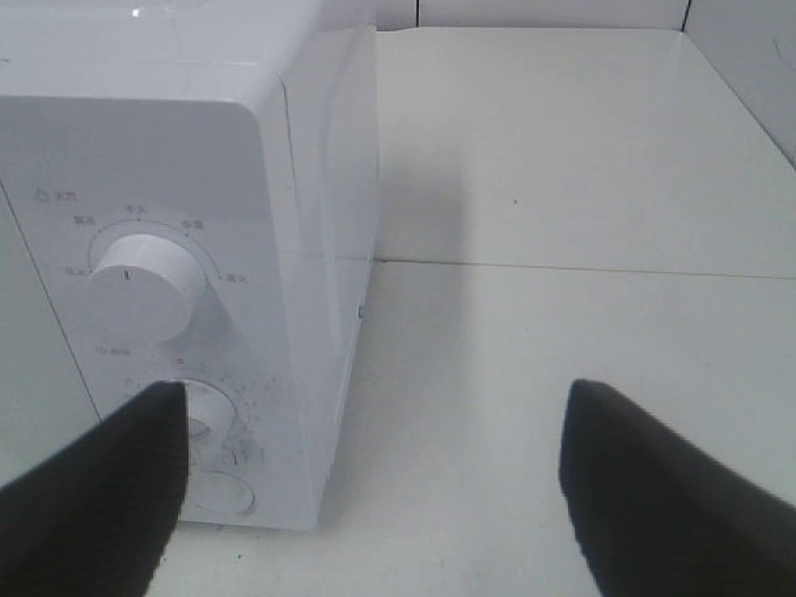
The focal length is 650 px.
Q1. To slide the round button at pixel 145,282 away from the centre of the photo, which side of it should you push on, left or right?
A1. right

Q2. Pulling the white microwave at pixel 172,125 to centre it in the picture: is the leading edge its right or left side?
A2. right

